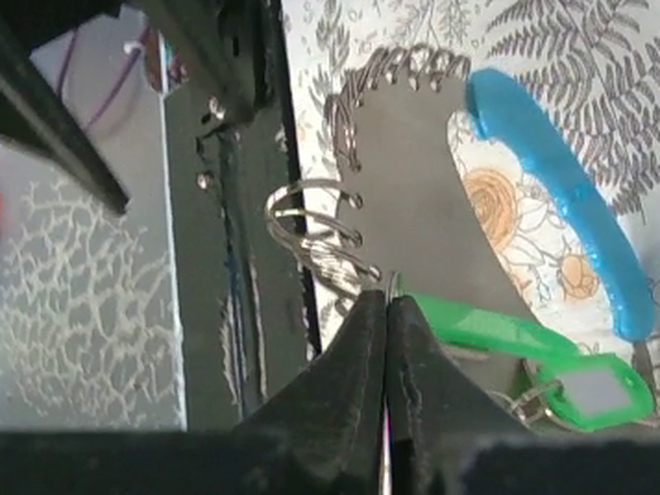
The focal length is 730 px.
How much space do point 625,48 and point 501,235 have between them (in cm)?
9.3

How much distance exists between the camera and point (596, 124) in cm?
28.5

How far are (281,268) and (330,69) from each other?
0.384 ft

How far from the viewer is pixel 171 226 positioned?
0.507 metres

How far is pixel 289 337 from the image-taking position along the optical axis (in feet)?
1.349

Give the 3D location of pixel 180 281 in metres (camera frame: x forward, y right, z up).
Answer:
(0.491, -0.098, -0.022)

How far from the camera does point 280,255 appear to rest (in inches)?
16.71

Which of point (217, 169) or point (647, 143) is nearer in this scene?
point (647, 143)

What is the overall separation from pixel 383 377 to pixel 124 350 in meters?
0.467

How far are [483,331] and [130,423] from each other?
0.400 m

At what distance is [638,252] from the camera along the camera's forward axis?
26.9 centimetres

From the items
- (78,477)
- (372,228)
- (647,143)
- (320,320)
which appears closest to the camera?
(78,477)

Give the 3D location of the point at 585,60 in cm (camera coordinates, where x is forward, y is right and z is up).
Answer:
(29.1, 10.6, 7.8)

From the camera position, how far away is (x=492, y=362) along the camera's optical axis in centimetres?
18.7

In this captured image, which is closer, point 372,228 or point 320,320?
point 372,228

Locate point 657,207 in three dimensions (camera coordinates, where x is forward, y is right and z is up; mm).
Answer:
(265, 124, 15)

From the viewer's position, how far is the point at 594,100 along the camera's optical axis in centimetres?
28.7

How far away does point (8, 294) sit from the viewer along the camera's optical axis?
0.711 m

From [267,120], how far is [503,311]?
0.287 m

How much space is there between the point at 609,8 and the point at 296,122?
195 millimetres

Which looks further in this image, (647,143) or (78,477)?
(647,143)

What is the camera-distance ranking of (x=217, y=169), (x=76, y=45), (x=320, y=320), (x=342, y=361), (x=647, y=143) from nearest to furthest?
1. (x=342, y=361)
2. (x=647, y=143)
3. (x=320, y=320)
4. (x=217, y=169)
5. (x=76, y=45)

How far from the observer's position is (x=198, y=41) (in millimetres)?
157
